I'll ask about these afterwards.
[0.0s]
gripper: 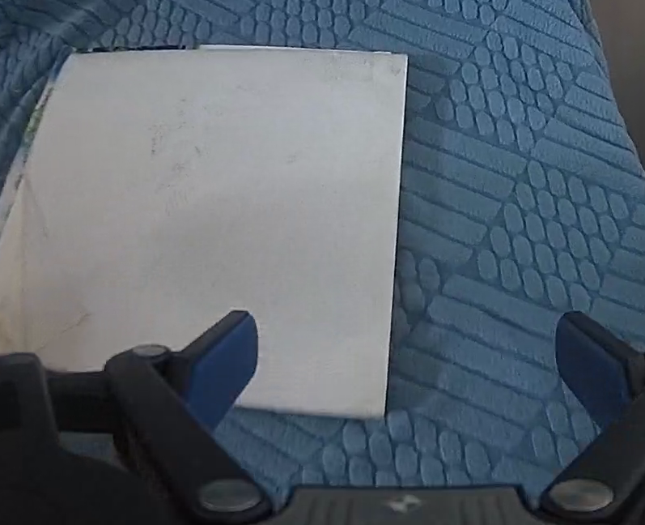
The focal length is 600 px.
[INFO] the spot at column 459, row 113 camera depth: 277 millimetres.
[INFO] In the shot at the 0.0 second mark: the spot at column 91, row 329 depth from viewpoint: 261 millimetres.
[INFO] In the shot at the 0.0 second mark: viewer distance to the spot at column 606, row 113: 256 millimetres.
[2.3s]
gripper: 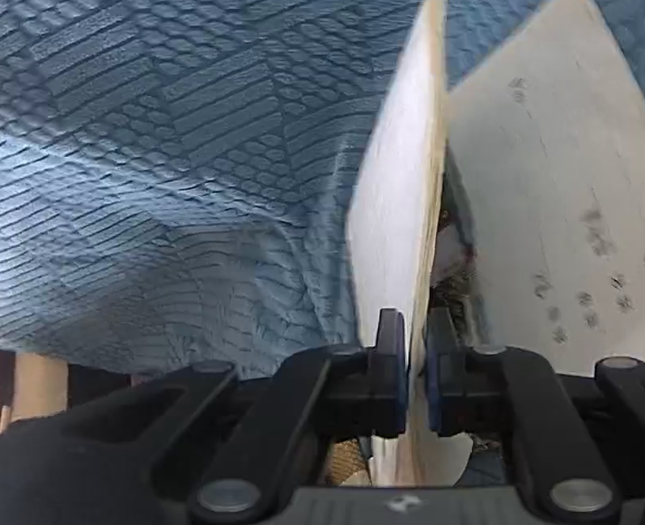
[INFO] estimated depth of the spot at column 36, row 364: 623 millimetres.
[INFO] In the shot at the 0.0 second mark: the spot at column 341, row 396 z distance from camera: 234 millimetres.
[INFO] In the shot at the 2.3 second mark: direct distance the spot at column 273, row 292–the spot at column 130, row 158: 141 millimetres.
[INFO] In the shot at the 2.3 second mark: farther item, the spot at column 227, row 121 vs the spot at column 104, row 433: The spot at column 227, row 121.
